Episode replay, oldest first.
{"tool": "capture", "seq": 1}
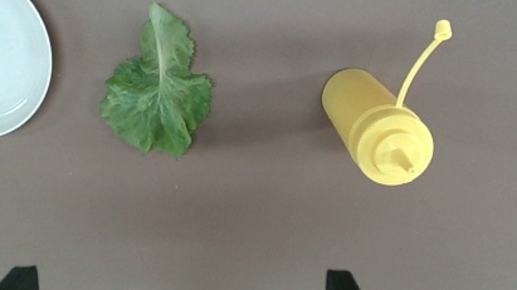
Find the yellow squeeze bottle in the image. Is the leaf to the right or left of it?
left
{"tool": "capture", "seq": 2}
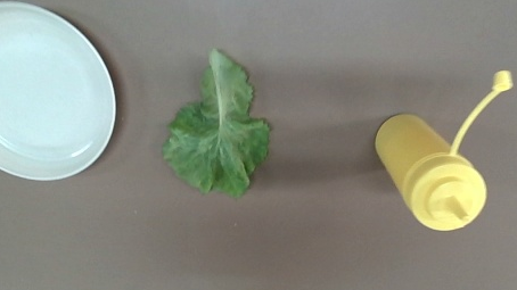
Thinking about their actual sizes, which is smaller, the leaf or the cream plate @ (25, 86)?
leaf
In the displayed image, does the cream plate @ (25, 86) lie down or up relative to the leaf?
up
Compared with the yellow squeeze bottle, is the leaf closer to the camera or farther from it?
farther
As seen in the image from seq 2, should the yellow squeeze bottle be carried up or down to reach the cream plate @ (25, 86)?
up
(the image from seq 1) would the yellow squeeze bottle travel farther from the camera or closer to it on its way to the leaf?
farther
